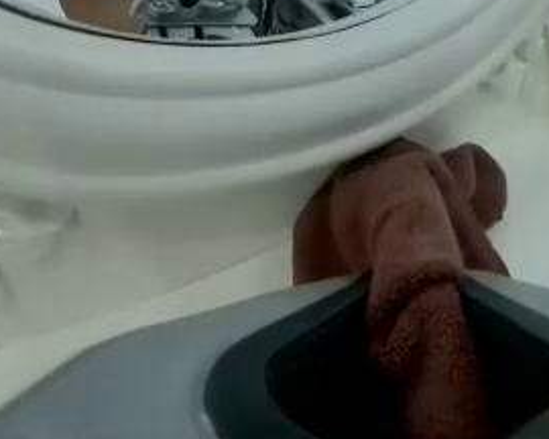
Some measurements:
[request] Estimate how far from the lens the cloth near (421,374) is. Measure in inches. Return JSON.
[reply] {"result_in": 3.5}
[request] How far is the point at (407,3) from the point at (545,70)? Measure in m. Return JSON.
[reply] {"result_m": 0.137}
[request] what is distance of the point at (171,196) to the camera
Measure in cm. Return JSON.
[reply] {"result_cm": 11.9}
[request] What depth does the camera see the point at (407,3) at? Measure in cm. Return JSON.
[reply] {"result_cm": 12.0}
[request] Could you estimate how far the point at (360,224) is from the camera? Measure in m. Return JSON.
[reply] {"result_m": 0.120}
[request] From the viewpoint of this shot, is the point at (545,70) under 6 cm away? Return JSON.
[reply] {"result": false}
